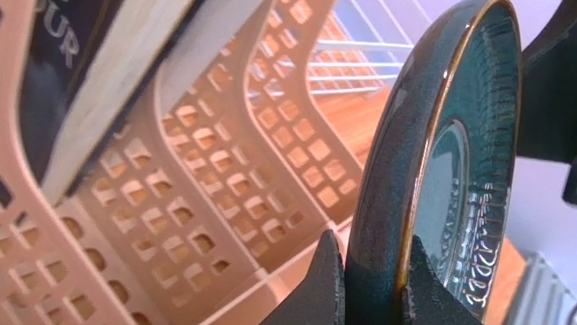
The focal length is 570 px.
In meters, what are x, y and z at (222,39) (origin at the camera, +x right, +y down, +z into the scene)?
(-0.036, -0.070, 0.332)

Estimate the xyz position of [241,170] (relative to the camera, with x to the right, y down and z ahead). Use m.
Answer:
(-0.031, 0.006, 0.403)

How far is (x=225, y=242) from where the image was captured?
12.54 inches

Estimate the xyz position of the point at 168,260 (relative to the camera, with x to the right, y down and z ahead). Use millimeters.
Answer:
(-69, 58, 346)

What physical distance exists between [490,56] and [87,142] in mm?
207

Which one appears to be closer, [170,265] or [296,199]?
[170,265]

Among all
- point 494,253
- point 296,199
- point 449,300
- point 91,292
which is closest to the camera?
point 449,300

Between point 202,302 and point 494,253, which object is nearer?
point 494,253

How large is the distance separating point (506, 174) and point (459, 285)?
4.8cm

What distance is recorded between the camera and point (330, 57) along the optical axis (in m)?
0.738

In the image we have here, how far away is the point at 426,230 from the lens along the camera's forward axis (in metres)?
0.194

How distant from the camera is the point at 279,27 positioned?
45.3cm

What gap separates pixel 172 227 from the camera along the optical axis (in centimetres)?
33.8

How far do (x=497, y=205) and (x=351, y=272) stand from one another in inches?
5.10

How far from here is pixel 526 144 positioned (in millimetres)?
236

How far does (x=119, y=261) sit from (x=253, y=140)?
11.3 cm

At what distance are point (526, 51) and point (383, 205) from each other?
0.546 ft

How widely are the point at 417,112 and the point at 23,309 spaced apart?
244mm

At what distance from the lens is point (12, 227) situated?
0.895ft

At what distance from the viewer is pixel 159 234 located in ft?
1.133

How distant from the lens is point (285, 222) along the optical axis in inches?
15.47

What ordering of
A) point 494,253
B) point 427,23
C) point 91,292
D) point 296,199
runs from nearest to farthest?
point 494,253 → point 91,292 → point 296,199 → point 427,23

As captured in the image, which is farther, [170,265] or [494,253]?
[170,265]
